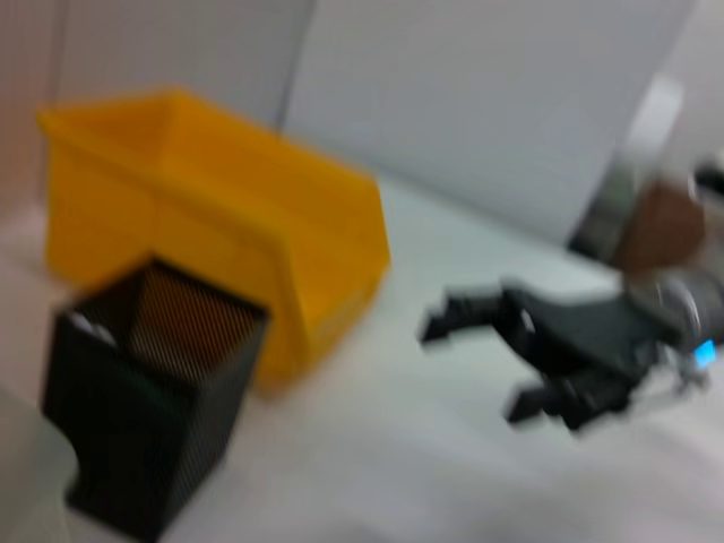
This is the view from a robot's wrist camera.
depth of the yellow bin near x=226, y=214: 39.0 cm.
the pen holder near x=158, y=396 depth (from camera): 27.9 cm.
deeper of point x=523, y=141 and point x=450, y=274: Point x=523, y=141.
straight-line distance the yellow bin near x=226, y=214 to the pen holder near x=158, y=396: 13.9 cm.
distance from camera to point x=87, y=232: 43.1 cm.
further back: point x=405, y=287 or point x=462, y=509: Point x=405, y=287.
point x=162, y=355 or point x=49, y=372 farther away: Point x=162, y=355.
